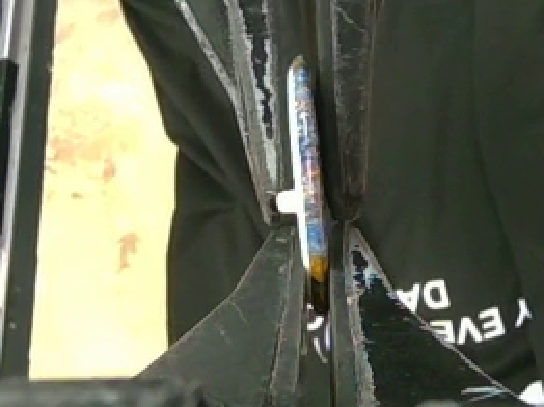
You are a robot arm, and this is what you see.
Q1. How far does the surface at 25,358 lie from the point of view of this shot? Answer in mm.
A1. 495

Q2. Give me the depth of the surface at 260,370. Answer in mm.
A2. 84

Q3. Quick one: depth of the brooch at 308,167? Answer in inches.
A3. 5.1

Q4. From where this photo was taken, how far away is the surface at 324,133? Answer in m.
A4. 0.137

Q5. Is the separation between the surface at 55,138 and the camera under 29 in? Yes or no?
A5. Yes.

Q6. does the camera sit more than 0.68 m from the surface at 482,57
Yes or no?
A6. No.

